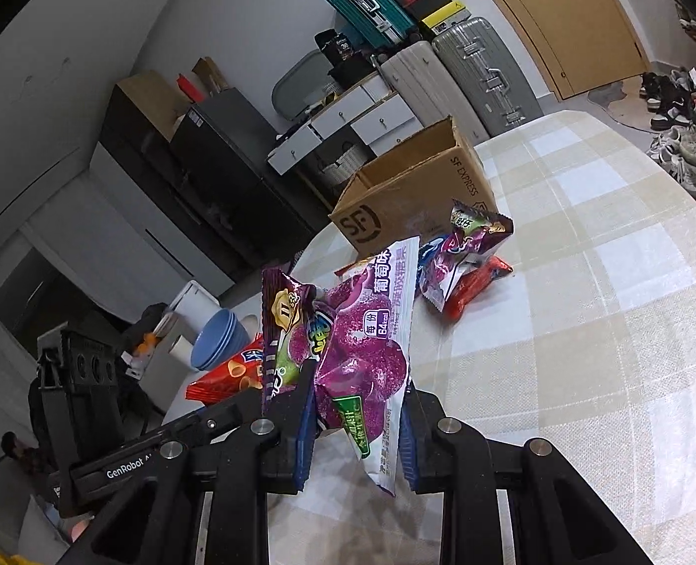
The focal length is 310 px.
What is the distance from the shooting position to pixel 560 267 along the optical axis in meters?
0.234

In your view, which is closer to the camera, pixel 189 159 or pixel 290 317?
pixel 290 317

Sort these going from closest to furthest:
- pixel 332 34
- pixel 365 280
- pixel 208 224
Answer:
pixel 365 280 < pixel 332 34 < pixel 208 224

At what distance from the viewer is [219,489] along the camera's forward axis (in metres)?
0.050

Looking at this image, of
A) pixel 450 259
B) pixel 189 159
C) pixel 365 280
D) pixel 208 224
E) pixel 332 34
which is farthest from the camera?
pixel 208 224

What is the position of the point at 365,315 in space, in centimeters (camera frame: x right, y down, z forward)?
(0.7, 1.2, 11.3)

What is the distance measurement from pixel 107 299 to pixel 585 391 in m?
3.885

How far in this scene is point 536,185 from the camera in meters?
0.337

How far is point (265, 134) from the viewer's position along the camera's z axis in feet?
7.172

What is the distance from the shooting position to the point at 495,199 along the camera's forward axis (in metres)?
0.377

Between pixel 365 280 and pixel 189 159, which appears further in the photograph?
pixel 189 159

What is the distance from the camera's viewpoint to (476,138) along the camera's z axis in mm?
1563

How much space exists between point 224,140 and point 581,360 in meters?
2.318

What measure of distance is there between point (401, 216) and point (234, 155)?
2015mm

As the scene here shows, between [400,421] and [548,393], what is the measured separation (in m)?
0.152

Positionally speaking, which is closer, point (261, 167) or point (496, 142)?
point (496, 142)

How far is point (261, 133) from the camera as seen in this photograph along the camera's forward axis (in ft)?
7.085

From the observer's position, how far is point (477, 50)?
1182mm

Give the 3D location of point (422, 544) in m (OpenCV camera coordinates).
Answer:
(0.051, 0.182, 0.149)

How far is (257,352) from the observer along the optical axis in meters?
0.228

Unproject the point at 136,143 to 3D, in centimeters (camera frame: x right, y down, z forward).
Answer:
(-200.8, -134.7, 216.4)

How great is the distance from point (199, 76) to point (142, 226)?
1.812 meters

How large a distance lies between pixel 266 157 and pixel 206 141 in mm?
496
